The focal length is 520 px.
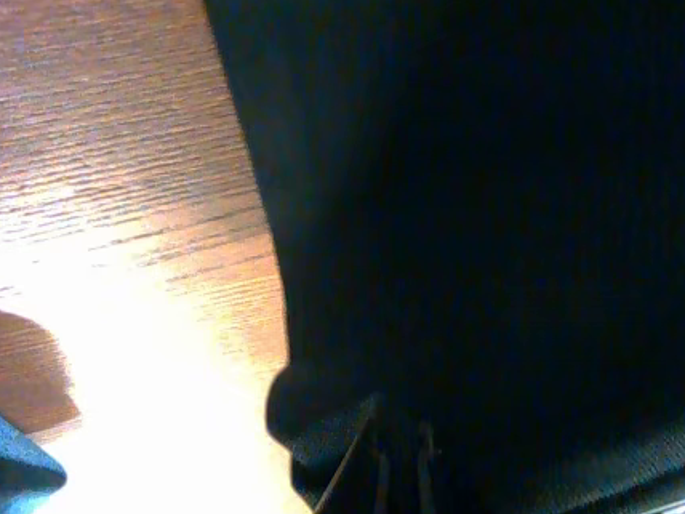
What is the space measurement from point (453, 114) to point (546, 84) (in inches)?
1.33

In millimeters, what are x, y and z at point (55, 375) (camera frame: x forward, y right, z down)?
(223, -114, 47)

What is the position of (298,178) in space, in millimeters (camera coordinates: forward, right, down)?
(184, -14, -27)

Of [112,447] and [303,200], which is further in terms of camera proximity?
[112,447]

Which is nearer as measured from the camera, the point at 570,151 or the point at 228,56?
the point at 228,56

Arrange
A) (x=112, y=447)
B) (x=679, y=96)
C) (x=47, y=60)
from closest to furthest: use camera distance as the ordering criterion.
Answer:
(x=47, y=60) < (x=679, y=96) < (x=112, y=447)

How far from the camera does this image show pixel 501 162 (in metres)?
0.188

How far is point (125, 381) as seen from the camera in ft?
0.757

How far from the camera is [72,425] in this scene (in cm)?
24.2

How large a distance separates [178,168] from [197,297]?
0.055 m

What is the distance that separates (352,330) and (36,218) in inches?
4.66

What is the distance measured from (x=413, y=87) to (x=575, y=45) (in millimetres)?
56

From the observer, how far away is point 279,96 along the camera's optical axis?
0.543 ft

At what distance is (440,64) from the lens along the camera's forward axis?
6.48 inches

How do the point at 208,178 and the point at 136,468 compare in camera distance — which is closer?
the point at 208,178

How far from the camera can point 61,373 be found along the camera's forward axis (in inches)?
8.76

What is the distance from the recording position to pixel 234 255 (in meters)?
0.200

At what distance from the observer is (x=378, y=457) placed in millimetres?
75

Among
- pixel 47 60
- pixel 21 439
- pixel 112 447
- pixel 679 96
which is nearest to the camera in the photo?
pixel 47 60

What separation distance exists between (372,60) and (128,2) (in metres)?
0.068

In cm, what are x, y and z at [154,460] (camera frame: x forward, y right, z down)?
(26.8, -9.1, 10.0)

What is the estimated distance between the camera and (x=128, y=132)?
0.547 ft

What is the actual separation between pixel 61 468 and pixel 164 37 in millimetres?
191
